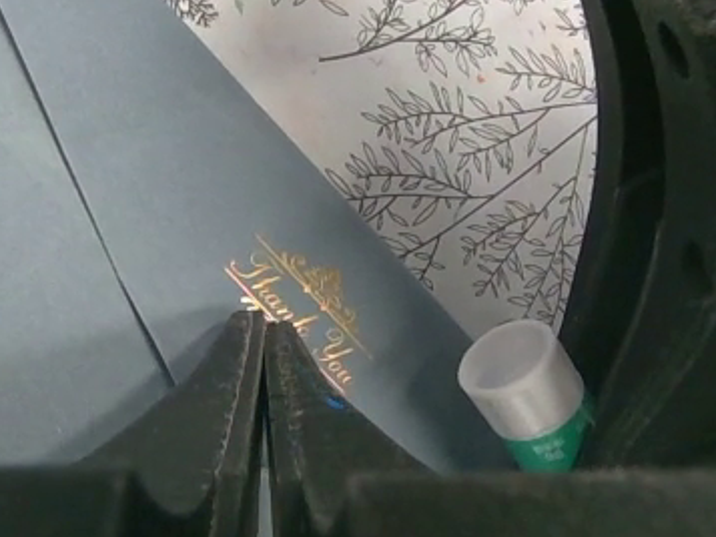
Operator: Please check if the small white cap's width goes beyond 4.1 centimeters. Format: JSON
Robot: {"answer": false}
